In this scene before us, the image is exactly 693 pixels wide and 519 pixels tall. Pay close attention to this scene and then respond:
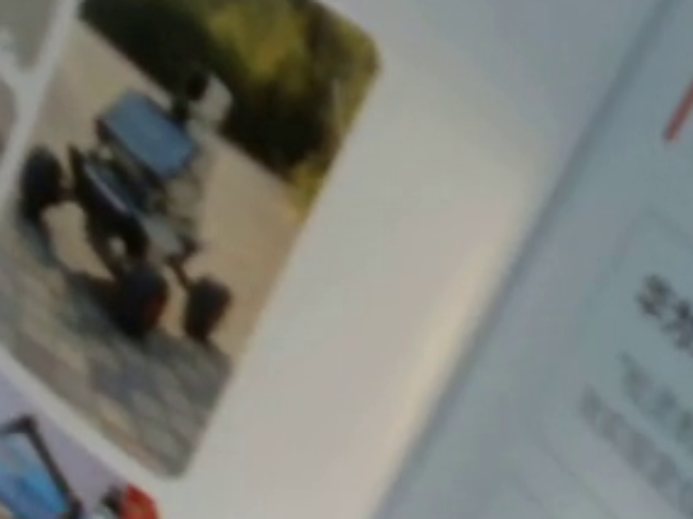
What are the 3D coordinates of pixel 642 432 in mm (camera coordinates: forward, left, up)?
(133, -27, -16)

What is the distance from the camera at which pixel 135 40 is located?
0.173 metres

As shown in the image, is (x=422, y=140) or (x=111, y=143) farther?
(x=111, y=143)

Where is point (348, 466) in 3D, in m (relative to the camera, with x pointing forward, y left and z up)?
(0.160, 0.000, -0.023)

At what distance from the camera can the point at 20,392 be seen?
18.8 cm

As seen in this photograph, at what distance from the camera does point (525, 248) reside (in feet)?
0.487

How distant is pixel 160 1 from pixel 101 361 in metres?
0.043

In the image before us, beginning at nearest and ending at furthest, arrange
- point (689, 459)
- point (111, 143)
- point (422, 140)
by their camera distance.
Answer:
1. point (689, 459)
2. point (422, 140)
3. point (111, 143)

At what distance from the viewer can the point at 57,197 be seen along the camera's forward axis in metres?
0.182

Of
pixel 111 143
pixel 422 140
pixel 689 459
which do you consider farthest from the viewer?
pixel 111 143

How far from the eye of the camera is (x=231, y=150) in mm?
165

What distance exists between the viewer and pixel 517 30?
0.146 m

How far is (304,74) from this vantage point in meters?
0.159

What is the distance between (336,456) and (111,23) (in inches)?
2.27

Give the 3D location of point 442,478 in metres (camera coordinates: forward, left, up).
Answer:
(0.155, -0.010, -0.023)

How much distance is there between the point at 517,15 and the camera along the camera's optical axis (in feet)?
0.479

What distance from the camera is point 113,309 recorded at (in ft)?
0.580

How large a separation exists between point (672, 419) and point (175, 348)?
0.063m

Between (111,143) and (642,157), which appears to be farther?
(111,143)

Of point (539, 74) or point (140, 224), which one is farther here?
point (140, 224)

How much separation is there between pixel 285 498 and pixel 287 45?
50 millimetres
